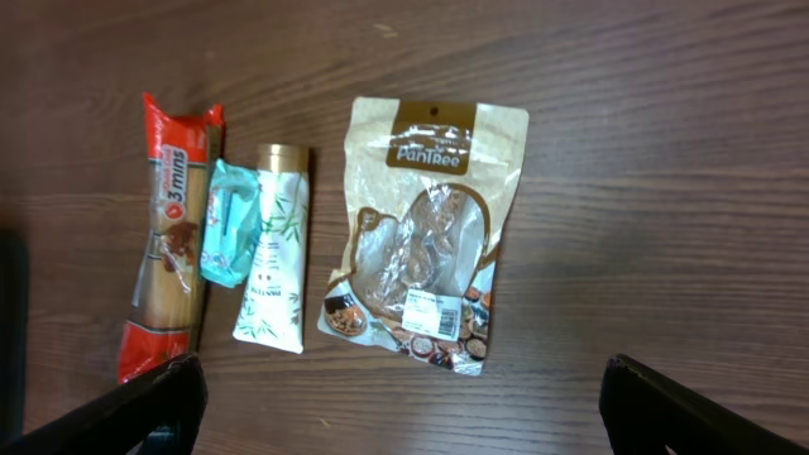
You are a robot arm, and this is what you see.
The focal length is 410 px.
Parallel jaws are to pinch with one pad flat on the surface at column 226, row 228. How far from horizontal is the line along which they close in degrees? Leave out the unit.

78

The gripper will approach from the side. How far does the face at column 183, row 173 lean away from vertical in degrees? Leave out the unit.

32

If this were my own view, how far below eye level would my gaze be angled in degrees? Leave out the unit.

71

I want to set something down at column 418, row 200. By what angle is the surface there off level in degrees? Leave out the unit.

13

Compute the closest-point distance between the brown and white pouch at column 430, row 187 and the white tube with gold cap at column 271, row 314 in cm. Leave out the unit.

3.8

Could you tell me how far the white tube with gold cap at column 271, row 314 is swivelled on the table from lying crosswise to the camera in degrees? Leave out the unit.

83

